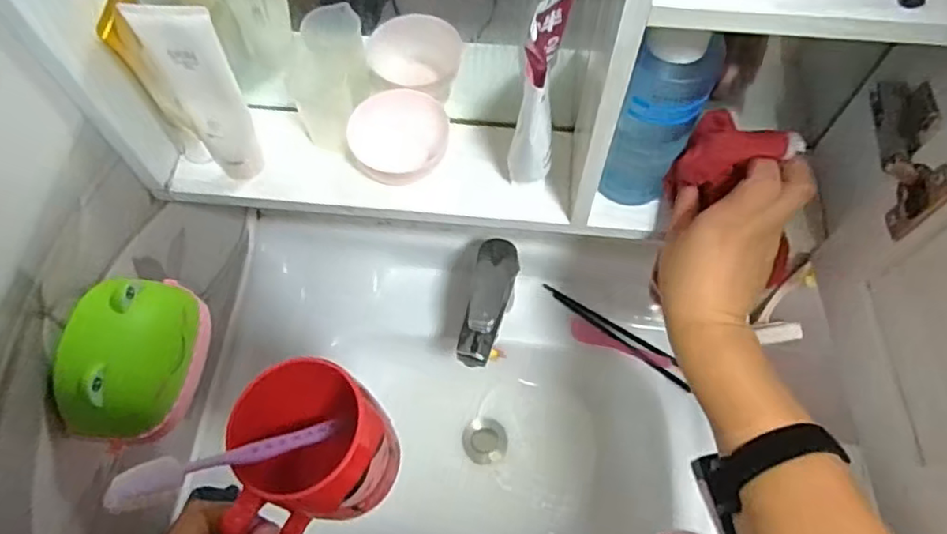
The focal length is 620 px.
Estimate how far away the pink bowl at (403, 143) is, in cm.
53.6
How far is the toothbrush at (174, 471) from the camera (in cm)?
35.1
